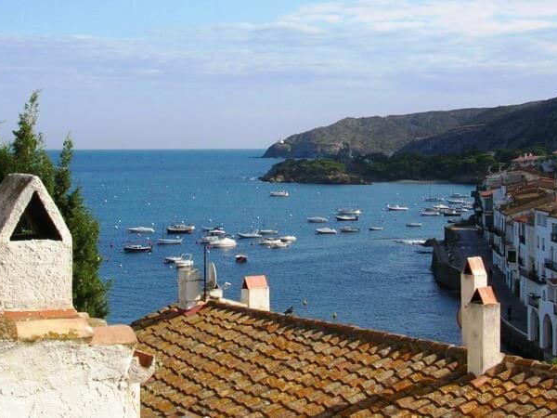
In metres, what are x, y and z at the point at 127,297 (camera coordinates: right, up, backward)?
(-8.10, -4.76, -59.21)

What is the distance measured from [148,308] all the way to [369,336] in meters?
43.6

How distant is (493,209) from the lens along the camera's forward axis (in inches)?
2927

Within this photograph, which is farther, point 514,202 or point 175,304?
point 514,202

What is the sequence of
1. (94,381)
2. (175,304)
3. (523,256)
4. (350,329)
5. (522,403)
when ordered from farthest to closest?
(523,256) → (175,304) → (350,329) → (522,403) → (94,381)

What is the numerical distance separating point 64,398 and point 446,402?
6.31 m

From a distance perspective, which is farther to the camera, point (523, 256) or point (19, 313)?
point (523, 256)

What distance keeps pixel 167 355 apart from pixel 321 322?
1711 mm

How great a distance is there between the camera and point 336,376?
10.6m

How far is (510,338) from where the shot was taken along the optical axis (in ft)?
164

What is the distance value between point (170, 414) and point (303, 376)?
1.38 m

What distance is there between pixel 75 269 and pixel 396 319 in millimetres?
38750

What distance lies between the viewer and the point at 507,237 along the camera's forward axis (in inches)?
2549

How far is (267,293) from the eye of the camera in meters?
14.2

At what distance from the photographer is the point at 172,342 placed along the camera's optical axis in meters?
12.4

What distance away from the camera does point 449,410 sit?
9645 mm

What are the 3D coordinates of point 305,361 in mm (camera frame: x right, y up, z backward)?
(273, -1528, -11082)

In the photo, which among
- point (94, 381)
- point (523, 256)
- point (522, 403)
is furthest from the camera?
point (523, 256)

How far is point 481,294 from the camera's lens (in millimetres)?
10689

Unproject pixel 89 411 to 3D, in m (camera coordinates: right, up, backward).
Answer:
(-0.69, -0.74, -4.00)

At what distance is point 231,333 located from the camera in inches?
480

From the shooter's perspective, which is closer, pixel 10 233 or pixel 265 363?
pixel 10 233

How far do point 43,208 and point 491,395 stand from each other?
652 centimetres
